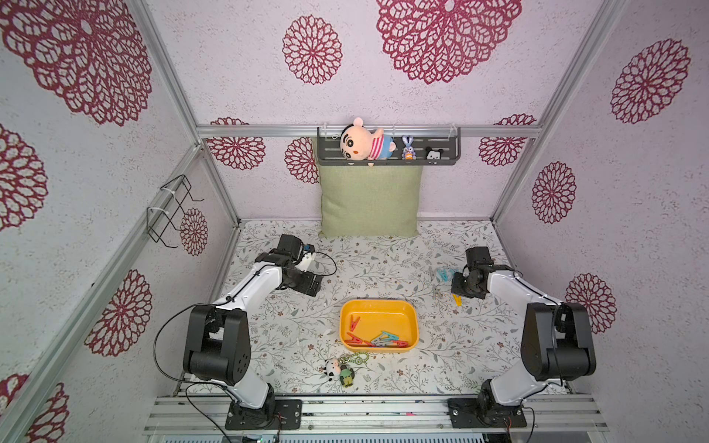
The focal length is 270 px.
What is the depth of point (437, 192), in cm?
120.0
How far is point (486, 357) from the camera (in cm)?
85.9
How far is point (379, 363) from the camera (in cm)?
84.8
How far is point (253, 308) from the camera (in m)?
0.54
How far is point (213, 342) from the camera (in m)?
0.49
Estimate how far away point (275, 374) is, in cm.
82.9
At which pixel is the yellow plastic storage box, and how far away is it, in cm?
(400, 317), 93.5 cm
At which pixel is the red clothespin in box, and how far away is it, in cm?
(353, 323), 91.9 cm
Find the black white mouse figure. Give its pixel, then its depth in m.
(431, 154), 0.936 m
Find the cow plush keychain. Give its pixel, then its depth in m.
(331, 368), 0.815 m
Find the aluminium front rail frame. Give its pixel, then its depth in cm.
(552, 414), 77.3 cm
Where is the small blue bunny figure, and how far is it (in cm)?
(408, 153), 91.7 cm
